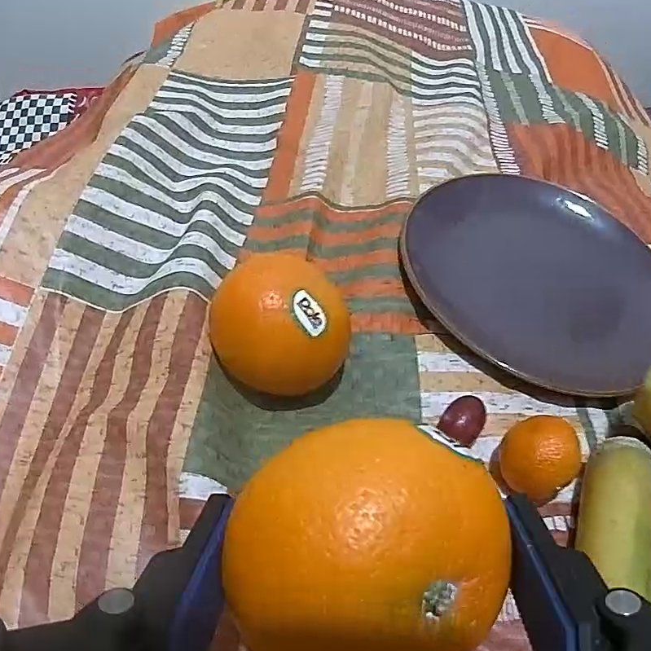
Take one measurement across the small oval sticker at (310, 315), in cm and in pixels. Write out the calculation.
Real span ≈ 2.1 cm
Edges: (292, 294), (325, 332)
Span in pixels = √((325 - 292)² + (332 - 294)²) = 50 px
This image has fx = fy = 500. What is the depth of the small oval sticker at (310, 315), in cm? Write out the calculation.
Depth = focal length · real span / span in pixels = 500 · 2.1 / 50 = 21.0 cm
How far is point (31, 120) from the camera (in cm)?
57.3
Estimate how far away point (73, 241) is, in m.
0.243
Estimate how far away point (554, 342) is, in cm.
27.5
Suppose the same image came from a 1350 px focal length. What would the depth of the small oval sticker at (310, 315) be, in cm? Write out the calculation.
Depth = focal length · real span / span in pixels = 1350 · 2.1 / 50 = 56.7 cm
